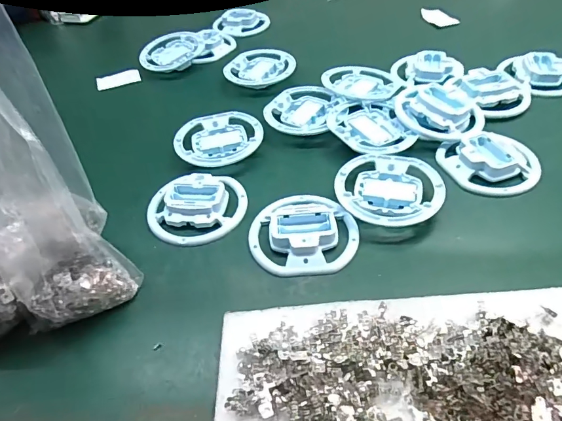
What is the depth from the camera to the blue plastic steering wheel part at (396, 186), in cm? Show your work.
Edge pixels: (334, 189), (446, 193)
Physical span across the view ≈ 11.4 cm
Apparent span = sqrt((446 - 334)^2 + (193 - 189)^2) = 112 px
Focal length ≈ 420 px
Distance from the camera = focal length * physical span / apparent span = 420 * 11.4 / 112 = 42.8 cm
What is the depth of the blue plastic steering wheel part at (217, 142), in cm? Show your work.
Edge pixels: (174, 149), (263, 131)
Physical span across the view ≈ 11.1 cm
Apparent span = sqrt((263 - 174)^2 + (149 - 131)^2) = 91 px
Distance from the camera = focal length * physical span / apparent span = 420 * 11.1 / 91 = 51.2 cm
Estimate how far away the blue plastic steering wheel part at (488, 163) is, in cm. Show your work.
Edge pixels: (438, 148), (538, 181)
Physical span across the view ≈ 11.4 cm
Apparent span = sqrt((538 - 438)^2 + (181 - 148)^2) = 105 px
Distance from the camera = focal length * physical span / apparent span = 420 * 11.4 / 105 = 45.6 cm
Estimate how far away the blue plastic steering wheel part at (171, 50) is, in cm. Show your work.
Edge pixels: (138, 59), (204, 45)
Physical span across the view ≈ 11.0 cm
Apparent span = sqrt((204 - 138)^2 + (59 - 45)^2) = 67 px
Distance from the camera = focal length * physical span / apparent span = 420 * 11.0 / 67 = 69.0 cm
